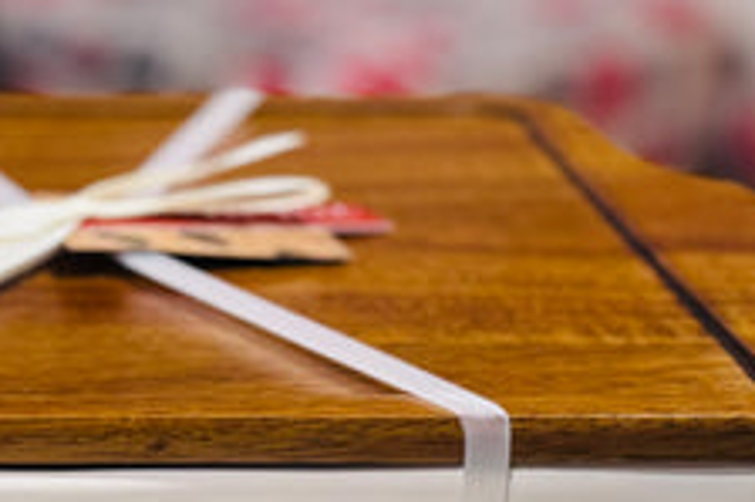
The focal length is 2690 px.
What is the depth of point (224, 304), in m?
0.55
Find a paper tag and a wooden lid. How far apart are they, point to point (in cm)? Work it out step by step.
Paper tag: pixel (237, 234), depth ≈ 58.3 cm
Wooden lid: pixel (52, 365), depth ≈ 51.6 cm
Offset across the image ≈ 5.1 cm
Depth offset = 58.3 - 51.6 = 6.7 cm
Straight-line distance = √(offset across the image² + depth offset²) = √(5.1² + 6.7²) = 8.4 cm
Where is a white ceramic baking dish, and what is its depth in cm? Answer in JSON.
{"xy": [15, 446], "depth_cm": 49.0}
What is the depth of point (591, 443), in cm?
49.1
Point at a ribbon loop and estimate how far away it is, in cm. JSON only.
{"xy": [109, 200], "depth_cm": 59.7}
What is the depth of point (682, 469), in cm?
49.6
